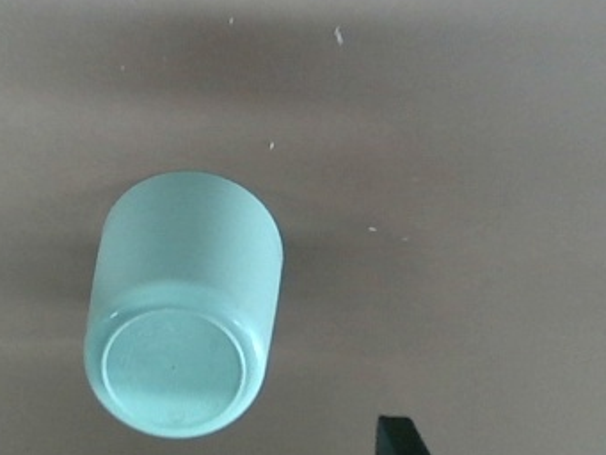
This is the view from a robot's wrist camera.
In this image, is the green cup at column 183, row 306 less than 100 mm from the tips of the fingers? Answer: Yes
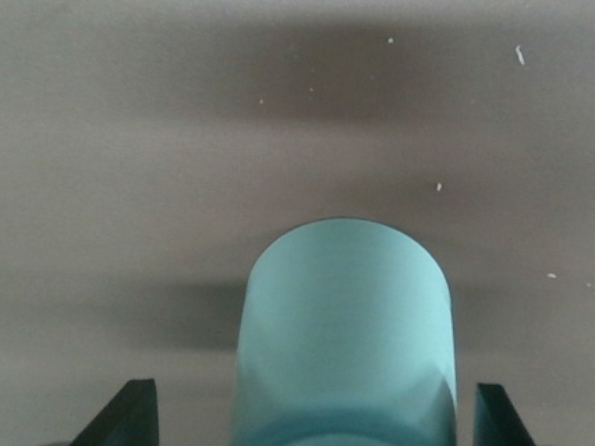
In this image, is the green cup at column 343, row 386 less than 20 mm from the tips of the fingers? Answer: No
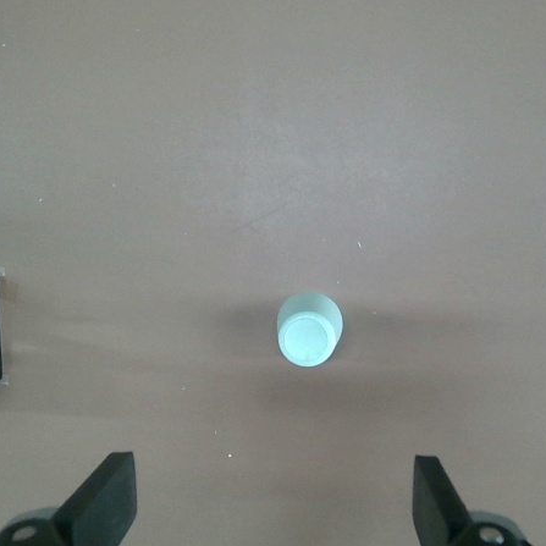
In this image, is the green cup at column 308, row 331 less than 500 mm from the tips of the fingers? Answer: Yes
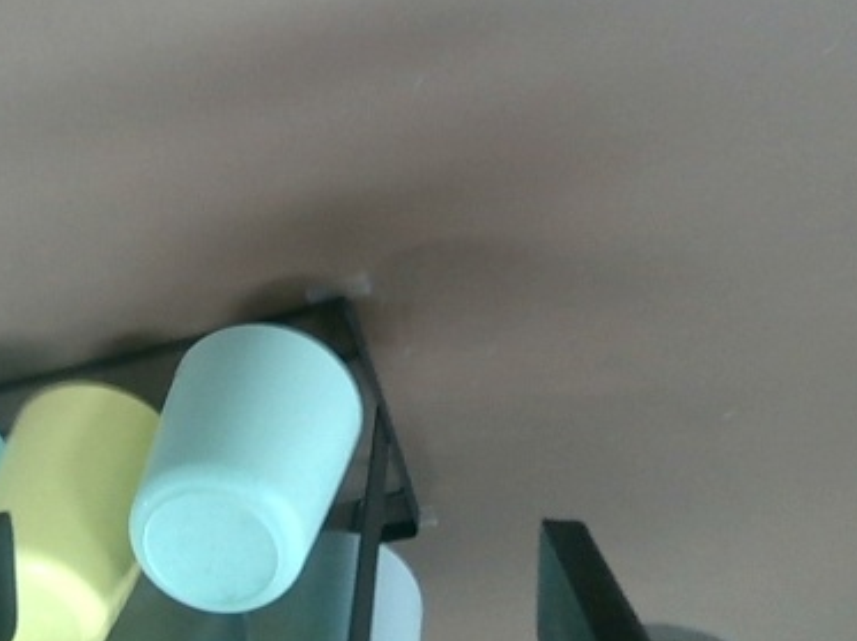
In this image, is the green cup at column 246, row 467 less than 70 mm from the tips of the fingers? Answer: No
